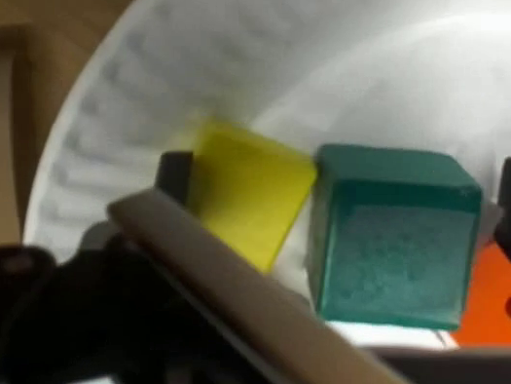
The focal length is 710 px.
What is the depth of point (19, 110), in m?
0.164
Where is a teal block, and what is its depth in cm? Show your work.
Position in the image: (395, 208)
Edges: (387, 323), (401, 149)
Span in the image = √((401 − 387)² + (323 − 149)²) = 175 px
Actual span ≈ 3.9 cm
Depth = focal length × actual span / span in the image = 710 × 3.9 / 175 = 15.8 cm
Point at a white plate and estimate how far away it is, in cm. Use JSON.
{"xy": [421, 5], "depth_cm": 16.4}
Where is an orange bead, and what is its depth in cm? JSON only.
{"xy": [508, 320], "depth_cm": 16.9}
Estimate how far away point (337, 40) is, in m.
0.166
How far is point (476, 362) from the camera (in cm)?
9.3
